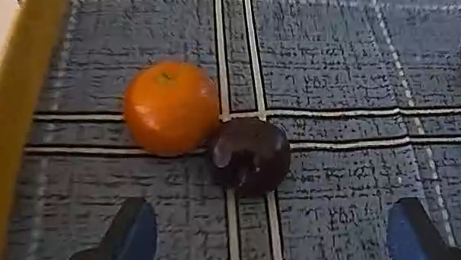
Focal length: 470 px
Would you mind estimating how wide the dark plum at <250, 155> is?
2.8 cm

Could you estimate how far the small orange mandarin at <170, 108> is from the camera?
15.8 cm

